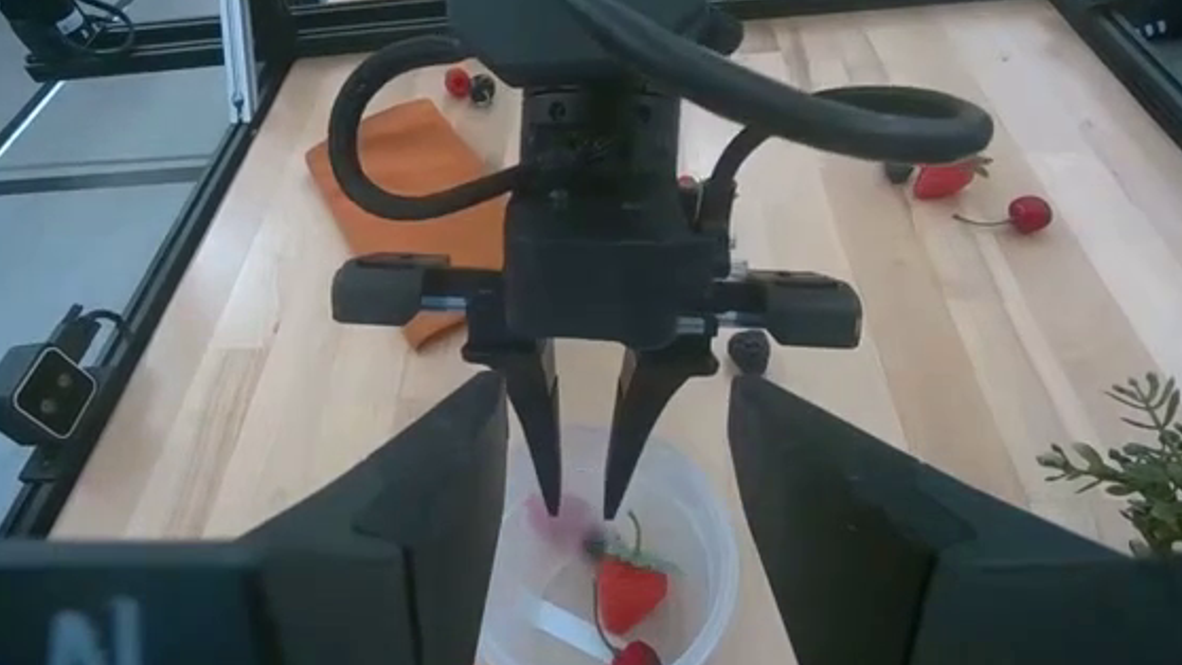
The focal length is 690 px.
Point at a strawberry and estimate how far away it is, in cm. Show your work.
Position in the image: (941, 181)
Endpoints: (911, 185), (986, 172)
Apparent size = √((986 − 911)² + (185 − 172)²) = 76 px
Physical size ≈ 5.1 cm
Depth = focal length × physical size ÷ apparent size = 690 × 5.1 ÷ 76 = 46.3 cm
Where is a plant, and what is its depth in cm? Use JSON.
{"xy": [1168, 473], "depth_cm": 19.5}
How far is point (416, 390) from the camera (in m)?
0.41
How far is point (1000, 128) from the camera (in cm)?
50.7
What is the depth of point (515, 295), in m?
0.19
